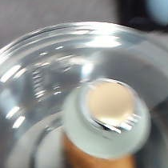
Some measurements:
- What's the camera-distance offset of the spot at (2, 5) beyond the spot at (42, 42)?
1: 0.851 m
2: 0.419 m
3: 0.207 m
- 3: 0.207 m
- What's the camera-distance offset of the spot at (29, 22) beyond the spot at (16, 129)?
1: 0.155 m
2: 0.082 m
- 1: 0.155 m
- What's the camera-distance offset of the spot at (6, 22) beyond the spot at (126, 79)?
1: 0.061 m
2: 0.128 m
- 2: 0.128 m
